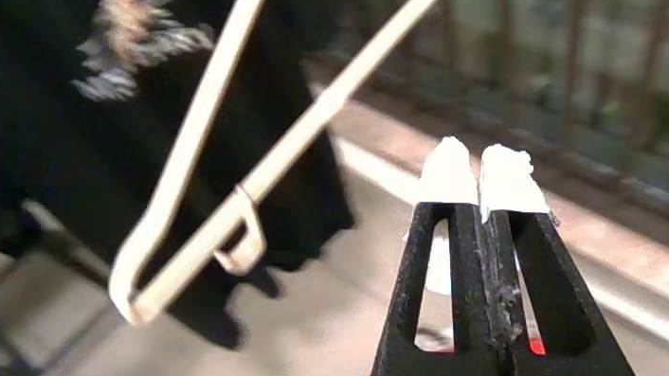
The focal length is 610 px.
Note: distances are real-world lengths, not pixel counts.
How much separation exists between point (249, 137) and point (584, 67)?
0.562 metres

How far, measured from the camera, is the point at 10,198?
686 mm

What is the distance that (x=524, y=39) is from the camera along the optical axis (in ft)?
3.385

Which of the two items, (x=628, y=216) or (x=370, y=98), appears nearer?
(x=628, y=216)

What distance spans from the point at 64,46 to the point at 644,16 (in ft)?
2.401

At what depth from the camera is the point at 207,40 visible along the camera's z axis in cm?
71.3

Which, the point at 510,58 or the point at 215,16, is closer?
the point at 215,16

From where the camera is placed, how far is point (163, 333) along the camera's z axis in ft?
5.523

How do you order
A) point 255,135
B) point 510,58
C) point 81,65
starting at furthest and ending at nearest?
point 510,58 > point 255,135 > point 81,65

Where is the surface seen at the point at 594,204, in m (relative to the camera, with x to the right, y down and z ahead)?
(0.518, 0.031, 1.181)

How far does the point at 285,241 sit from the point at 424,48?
0.501 metres

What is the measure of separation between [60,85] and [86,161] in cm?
9.3

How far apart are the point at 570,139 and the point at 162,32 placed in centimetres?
79.1

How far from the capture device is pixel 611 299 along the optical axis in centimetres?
126.3

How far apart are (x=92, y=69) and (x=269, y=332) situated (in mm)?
1040

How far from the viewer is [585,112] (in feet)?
3.516

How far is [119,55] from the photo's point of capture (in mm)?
675

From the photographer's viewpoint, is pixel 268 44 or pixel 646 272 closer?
pixel 268 44

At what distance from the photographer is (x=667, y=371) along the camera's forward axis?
1.228m

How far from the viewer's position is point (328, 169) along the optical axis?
0.953m

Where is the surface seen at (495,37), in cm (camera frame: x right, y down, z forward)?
(28.6, -27.0, 107.8)

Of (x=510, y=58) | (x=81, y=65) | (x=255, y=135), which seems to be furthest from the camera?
(x=510, y=58)

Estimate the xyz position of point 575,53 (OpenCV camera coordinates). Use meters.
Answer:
(0.395, -0.222, 0.975)
